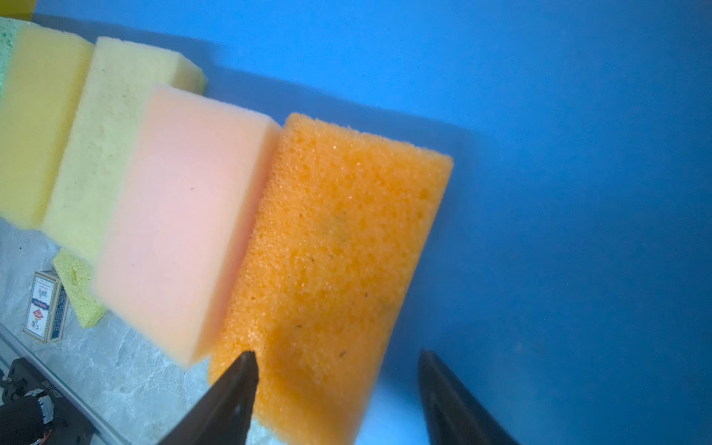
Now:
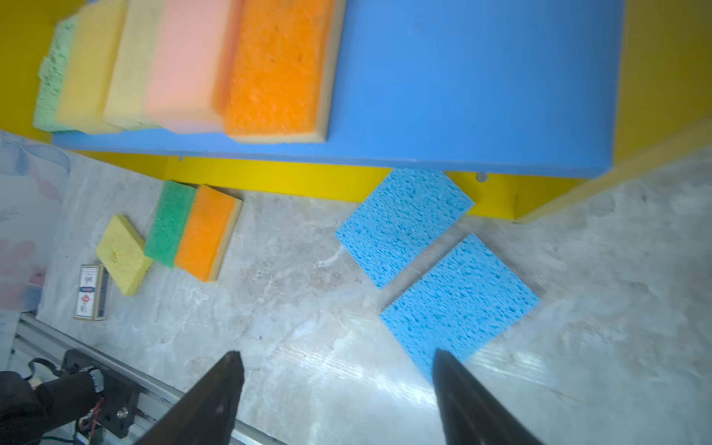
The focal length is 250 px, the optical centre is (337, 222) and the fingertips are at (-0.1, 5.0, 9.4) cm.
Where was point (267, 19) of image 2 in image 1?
[299, 239]
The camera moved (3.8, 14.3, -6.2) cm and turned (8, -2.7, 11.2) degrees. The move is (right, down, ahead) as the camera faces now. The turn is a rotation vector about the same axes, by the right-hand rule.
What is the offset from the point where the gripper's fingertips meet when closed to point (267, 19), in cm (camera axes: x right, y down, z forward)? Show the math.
In image 1: (299, 239)
Lens distortion: small
Corrected for the turn = (299, 239) rotated by (-8, 2.7, -11.2) degrees = (318, 280)
Parallax in y = 280 − 19 = 261 px
Pixels from centre = 280 − 222 = 58 px
Depth = (focal length × move down − pixels from centre × move ahead) / parallax = (250 × 14.3 − 58 × (-6.2)) / 261 = (3575 − (-359.6)) / 261 = 3934.6 / 261 = 15.1 cm
Right of the camera ≈ -4.2 cm
Down from the camera ≈ -11.5 cm
Offset = (right, down, depth) − fingertips = (-4.2, -11.5, 15.1) − (-0.1, 5.0, 9.4) = (-4.1, -16.5, 5.7) cm
If I closed now, would that point be between the fingertips? no
